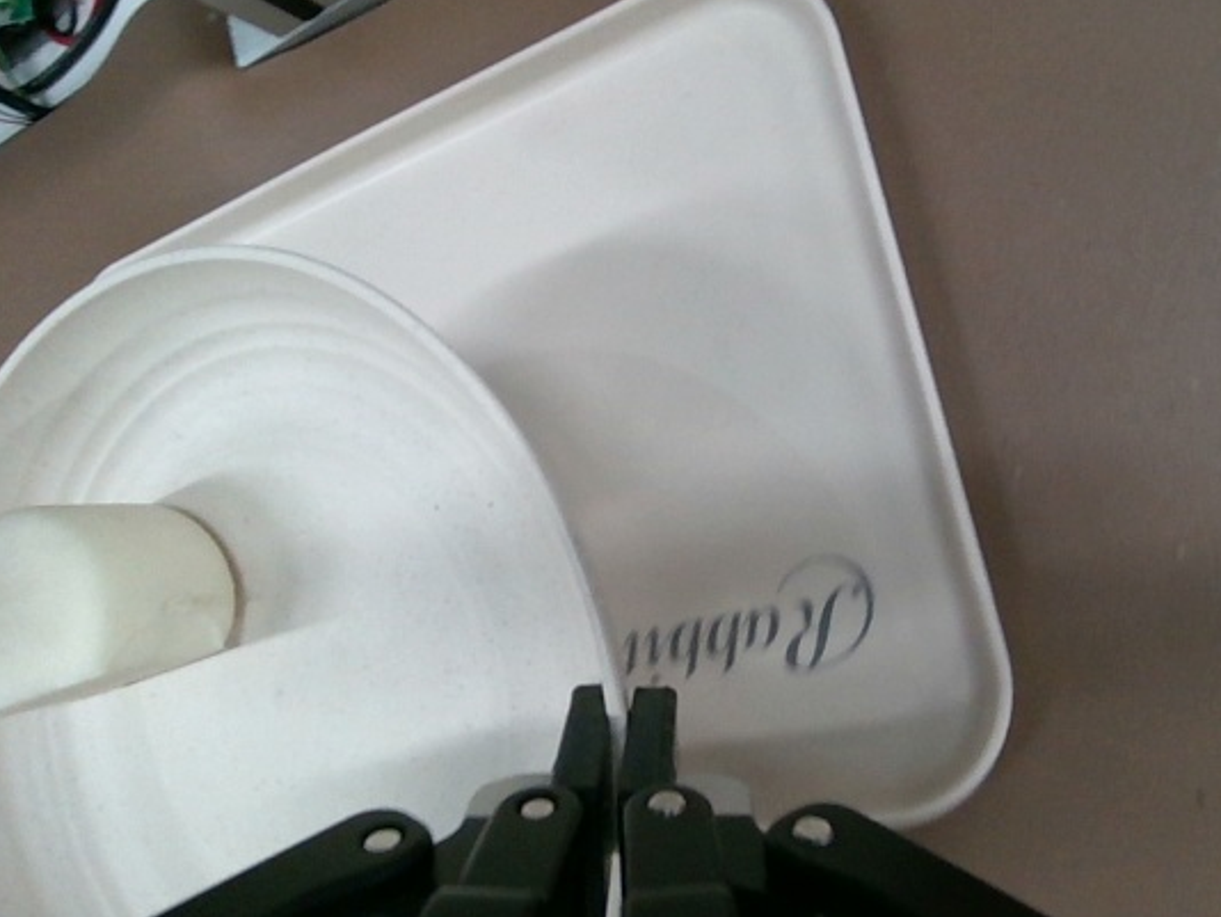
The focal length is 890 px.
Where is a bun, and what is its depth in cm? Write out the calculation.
Pixel: (83, 602)
Opposite edges: (53, 507), (100, 689)
Span in the image = sqrt((100 - 53)**2 + (689 - 507)**2) = 188 px
Physical span ~ 3.6 cm
Distance = focal length * physical span / span in the image = 890 * 3.6 / 188 = 17.0 cm
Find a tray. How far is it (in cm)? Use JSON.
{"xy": [721, 316], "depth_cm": 23.7}
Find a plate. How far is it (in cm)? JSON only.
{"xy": [355, 499], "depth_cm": 18.1}
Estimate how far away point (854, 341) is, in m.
0.223
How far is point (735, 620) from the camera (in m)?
0.234
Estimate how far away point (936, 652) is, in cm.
21.3
